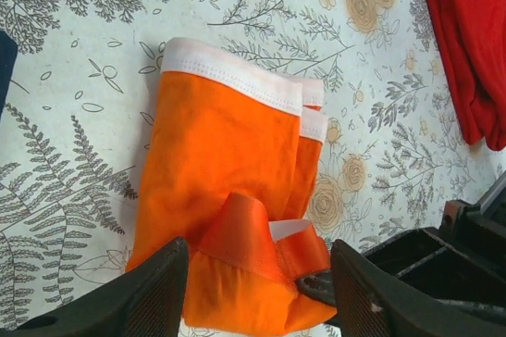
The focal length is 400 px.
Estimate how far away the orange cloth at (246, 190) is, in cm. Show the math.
True size ~ 13.1 cm
Edge pixels: (224, 329), (266, 72)
Apparent size = sqrt((266 - 224)**2 + (329 - 72)**2) = 260 px
Distance from the camera = focal length * true size / apparent size = 400 * 13.1 / 260 = 20.2 cm
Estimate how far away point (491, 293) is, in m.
0.18
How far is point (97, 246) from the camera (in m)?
0.19
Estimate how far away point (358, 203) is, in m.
0.32
